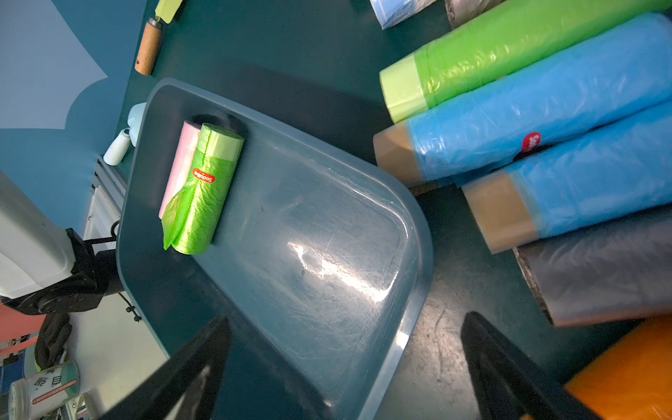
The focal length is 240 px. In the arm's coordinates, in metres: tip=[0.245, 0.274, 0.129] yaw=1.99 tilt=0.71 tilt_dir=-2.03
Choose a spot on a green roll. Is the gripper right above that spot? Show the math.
Green roll: pixel (192, 213)
Going straight down, the gripper lands at: (408, 274)
Error right in the image ≈ -0.237 m
Error up in the image ≈ 0.048 m
Image right, in the arm's axes = (cos(yaw), sin(yaw)) = (cos(1.99), sin(1.99)) = (-0.407, 0.913)
Image up, in the arm's axes = (-sin(yaw), cos(yaw)) = (-0.913, -0.407)
Move = error right · image right + error up · image up = -0.237 · (-0.407, 0.913) + 0.048 · (-0.913, -0.407) = (0.053, -0.236) m
Target = tip + move = (0.245, 0.274) + (0.053, -0.236) = (0.298, 0.038) m
Length of the move = √(0.053² + (-0.236)²) = 0.242 m
Lined up (within 0.02 m)? 0.242 ≥ 0.02, so no
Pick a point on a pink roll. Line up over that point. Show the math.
Pink roll: pixel (190, 133)
Going straight down, the gripper lands at: (408, 274)
Error right in the image ≈ -0.252 m
Error up in the image ≈ 0.140 m
Image right, in the arm's axes = (cos(yaw), sin(yaw)) = (cos(1.99), sin(1.99)) = (-0.407, 0.913)
Image up, in the arm's axes = (-sin(yaw), cos(yaw)) = (-0.913, -0.407)
Move = error right · image right + error up · image up = -0.252 · (-0.407, 0.913) + 0.140 · (-0.913, -0.407) = (-0.025, -0.287) m
Target = tip + move = (0.245, 0.274) + (-0.025, -0.287) = (0.220, -0.013) m
Length of the move = √((-0.025)² + (-0.287)²) = 0.288 m
Lined up already (within 0.02 m)? 0.288 ≥ 0.02, so no
